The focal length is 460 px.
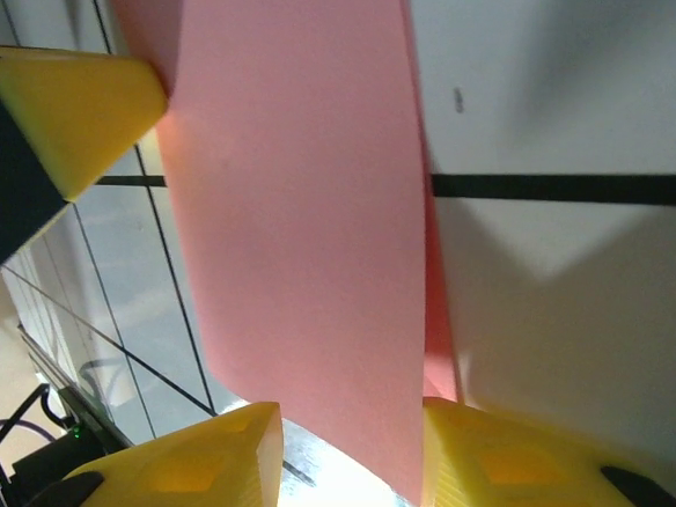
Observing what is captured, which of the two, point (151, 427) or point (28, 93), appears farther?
point (151, 427)

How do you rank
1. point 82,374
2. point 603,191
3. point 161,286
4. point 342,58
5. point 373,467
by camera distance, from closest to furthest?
1. point 603,191
2. point 342,58
3. point 373,467
4. point 161,286
5. point 82,374

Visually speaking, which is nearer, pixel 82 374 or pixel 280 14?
pixel 280 14

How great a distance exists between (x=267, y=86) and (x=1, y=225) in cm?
7.4

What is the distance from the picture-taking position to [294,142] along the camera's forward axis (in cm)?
9.9

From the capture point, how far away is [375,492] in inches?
4.89

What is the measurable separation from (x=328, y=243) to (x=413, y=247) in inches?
0.92

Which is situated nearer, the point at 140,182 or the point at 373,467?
the point at 373,467

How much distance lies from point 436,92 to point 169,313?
154mm

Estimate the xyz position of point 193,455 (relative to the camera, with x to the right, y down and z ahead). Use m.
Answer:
(-0.022, 0.031, 0.071)

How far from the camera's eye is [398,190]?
8.4 centimetres

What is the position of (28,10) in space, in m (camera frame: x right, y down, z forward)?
(-0.128, -0.100, 0.186)

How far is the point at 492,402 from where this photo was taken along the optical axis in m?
0.085

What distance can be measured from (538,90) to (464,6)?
0.053ft

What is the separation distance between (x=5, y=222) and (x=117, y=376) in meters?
0.219

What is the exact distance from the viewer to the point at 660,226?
0.187 feet

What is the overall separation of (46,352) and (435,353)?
1.796ft

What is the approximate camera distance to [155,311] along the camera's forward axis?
0.200m

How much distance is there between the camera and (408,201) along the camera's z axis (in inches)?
3.27

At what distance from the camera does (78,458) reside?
38.9 cm

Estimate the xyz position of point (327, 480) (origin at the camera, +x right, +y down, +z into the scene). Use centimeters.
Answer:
(-0.3, 7.1, 14.2)

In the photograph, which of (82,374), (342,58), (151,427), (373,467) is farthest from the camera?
(82,374)

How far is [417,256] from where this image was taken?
0.282ft
